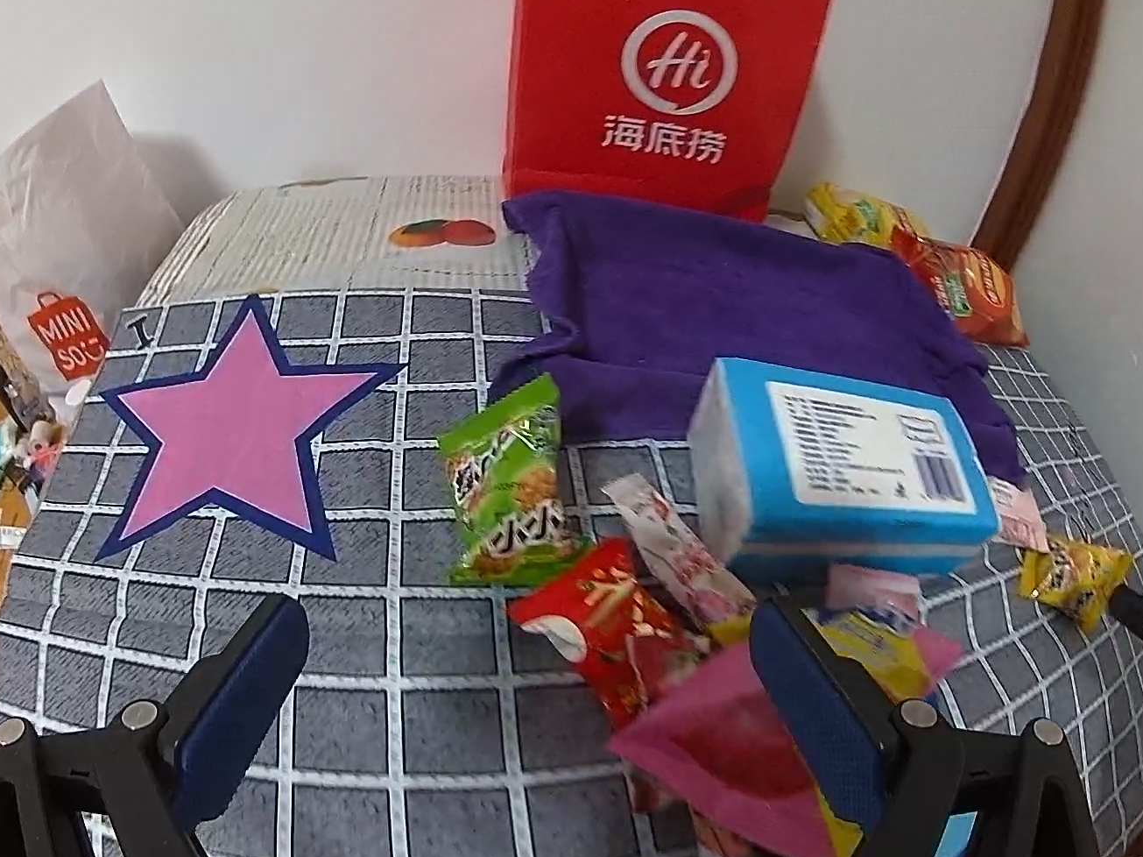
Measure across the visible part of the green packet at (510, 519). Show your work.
True span ≈ 7.3 cm
Opposite edges: (491, 405), (521, 584)
Apparent span = √((521 − 491)² + (584 − 405)²) = 181 px
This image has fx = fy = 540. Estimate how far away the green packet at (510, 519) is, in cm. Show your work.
Depth = focal length × true span / apparent span = 540 × 7.3 / 181 = 21.8 cm
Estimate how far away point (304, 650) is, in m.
0.102
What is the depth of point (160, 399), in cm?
26.0
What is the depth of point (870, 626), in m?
0.129
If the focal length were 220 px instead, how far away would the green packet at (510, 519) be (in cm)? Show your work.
Depth = focal length × true span / apparent span = 220 × 7.3 / 181 = 8.9 cm
